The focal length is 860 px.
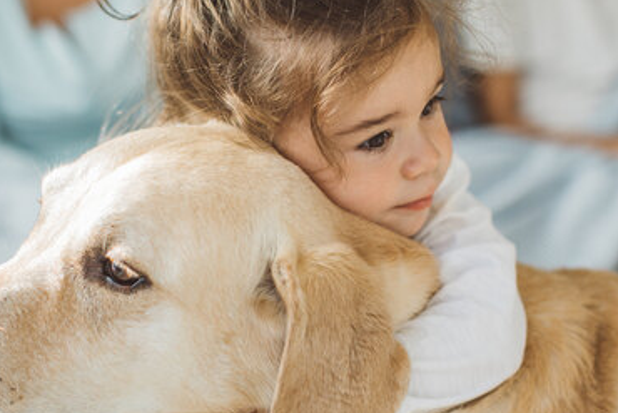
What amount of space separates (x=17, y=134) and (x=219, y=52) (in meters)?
2.27

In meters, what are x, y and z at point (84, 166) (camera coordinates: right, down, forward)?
(-0.33, -0.06, 1.24)

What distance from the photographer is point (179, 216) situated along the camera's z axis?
1.11 m

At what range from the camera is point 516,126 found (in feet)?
12.4

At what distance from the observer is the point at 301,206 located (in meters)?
1.18

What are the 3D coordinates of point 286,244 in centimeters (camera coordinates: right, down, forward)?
(-3, 5, 113)

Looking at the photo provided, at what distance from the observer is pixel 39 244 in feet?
3.85

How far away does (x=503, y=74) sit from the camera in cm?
380

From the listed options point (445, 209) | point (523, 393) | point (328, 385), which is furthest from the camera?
point (445, 209)

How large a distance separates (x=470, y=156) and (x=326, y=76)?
69.2 inches

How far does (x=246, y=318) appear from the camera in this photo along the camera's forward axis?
44.9 inches

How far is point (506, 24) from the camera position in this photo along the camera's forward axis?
3582 mm

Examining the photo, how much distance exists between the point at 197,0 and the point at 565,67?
280cm

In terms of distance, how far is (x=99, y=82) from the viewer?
329 centimetres

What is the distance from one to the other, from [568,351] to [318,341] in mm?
440

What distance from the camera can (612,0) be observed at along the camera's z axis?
3882 mm

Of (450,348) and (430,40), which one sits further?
(430,40)

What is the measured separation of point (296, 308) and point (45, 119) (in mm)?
2544

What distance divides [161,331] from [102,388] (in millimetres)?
104

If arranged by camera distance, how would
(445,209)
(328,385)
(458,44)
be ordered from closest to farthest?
(328,385)
(445,209)
(458,44)

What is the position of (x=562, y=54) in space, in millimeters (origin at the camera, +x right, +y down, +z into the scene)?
(1095, -656, 3877)

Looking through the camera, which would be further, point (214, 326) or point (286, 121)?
point (286, 121)

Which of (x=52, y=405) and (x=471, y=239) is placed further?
(x=471, y=239)
